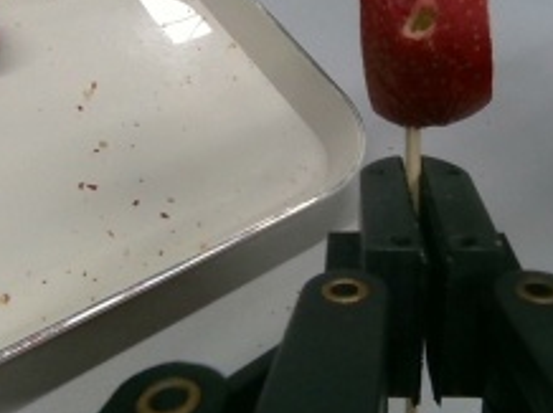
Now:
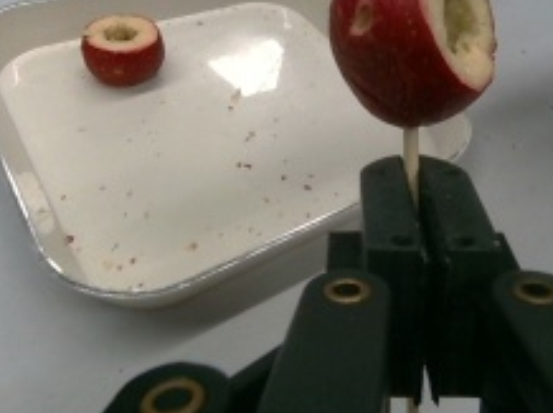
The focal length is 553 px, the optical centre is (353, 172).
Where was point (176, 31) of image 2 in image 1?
[22, 1]
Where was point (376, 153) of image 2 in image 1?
[256, 169]
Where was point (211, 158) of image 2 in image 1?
[45, 176]
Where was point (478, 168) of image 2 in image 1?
hidden
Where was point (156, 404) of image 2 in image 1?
on the gripper
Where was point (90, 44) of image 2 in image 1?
out of view
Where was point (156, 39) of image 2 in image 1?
out of view
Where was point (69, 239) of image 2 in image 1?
out of view
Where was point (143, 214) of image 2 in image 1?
out of view
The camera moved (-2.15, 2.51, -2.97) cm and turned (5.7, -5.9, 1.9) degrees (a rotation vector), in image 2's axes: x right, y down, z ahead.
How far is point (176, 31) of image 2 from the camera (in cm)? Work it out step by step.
Match in image 1: (22, 1)
Lens distortion: small
With the camera's turn undone = (22, 1) rotated by (-5.7, 5.9, -1.9) degrees = (98, 76)
Disparity in x = 98 - 176 = -78 px
Pixels from centre = 98 - 353 = -255 px
Depth = (focal length * move right - pixels from centre * move ahead) / disparity = (553 * (-2.15) - (-255) * (-2.97)) / (-78) = (-1188.95 - 757.35) / (-78) = -1946.3 / (-78) = 25.0 cm
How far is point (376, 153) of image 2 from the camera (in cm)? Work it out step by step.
Match in image 1: (256, 169)
Lens distortion: small
With the camera's turn undone = (256, 169) rotated by (-5.7, 5.9, -1.9) degrees = (314, 226)
Disparity in y = 226 - 153 = 73 px
Pixels from centre = 226 - 172 = 54 px
Depth = (focal length * move down - pixels from centre * move ahead) / disparity = (553 * 2.51 - 54 * (-2.97)) / 73 = (1388.03 - (-160.38)) / 73 = 1548.41 / 73 = 21.2 cm
